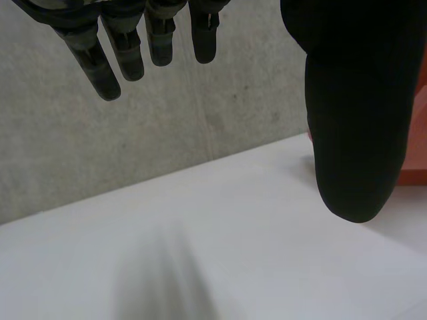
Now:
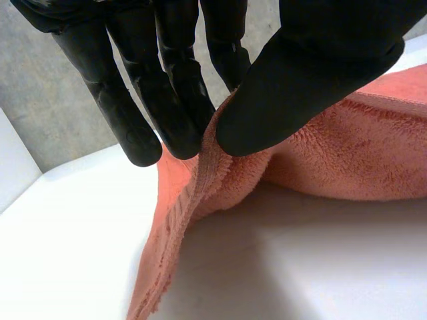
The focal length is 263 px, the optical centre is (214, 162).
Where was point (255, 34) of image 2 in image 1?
[221, 103]
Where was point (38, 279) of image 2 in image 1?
out of view
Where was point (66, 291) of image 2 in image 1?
out of view
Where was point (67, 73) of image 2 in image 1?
[18, 130]
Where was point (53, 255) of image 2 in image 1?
out of view
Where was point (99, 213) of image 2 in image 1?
out of view
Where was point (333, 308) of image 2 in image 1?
out of view
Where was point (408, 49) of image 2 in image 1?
hidden
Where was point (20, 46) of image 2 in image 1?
out of view
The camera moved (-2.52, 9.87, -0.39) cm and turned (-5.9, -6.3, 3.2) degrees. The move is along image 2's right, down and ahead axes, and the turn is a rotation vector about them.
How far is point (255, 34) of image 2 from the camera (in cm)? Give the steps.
Match in image 1: (221, 103)
Lens distortion: small
Corrected for the turn = (221, 103) rotated by (5.9, 6.3, -3.2) degrees = (247, 72)
Shift in y = 72 − 34 = 38 px
Pixels from centre = 72 − 162 = -90 px
Depth = (focal length × move down − pixels from centre × move ahead) ÷ shift = (263 × 9.87 − (-90) × (-0.39)) ÷ 38 = (2595.81 − 35.1) ÷ 38 = 2560.71 ÷ 38 = 67.4 cm
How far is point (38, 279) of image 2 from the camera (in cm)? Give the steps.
Match in image 1: out of view, so can't triangulate
Estimated depth ≈ 25.7 cm
